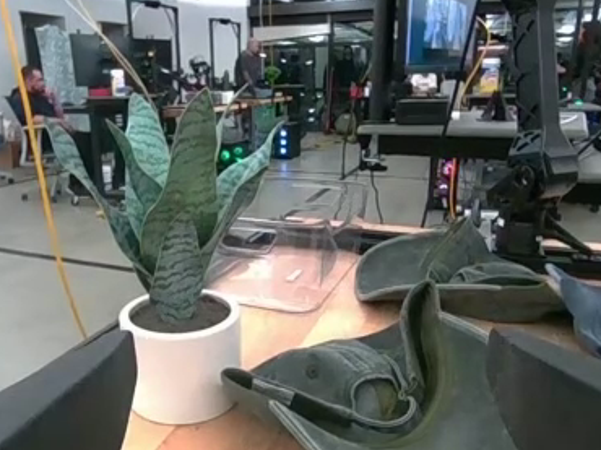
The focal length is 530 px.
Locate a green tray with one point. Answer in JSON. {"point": null}
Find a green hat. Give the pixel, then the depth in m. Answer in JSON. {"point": [398, 403], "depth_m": 0.384}
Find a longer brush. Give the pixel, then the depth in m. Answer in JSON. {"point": null, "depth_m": null}
